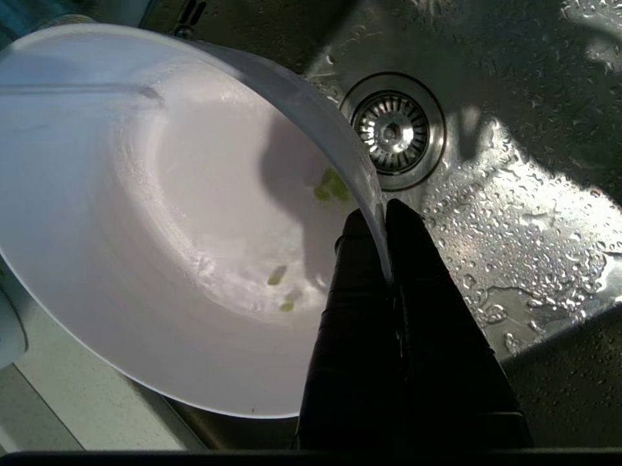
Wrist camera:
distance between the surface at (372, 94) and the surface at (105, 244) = 0.302 m
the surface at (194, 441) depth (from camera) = 0.387 m
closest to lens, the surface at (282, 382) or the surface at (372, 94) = the surface at (282, 382)
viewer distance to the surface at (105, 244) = 0.169 m
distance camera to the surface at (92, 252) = 0.166 m
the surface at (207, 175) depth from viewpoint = 0.169 m
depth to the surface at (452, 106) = 0.370 m
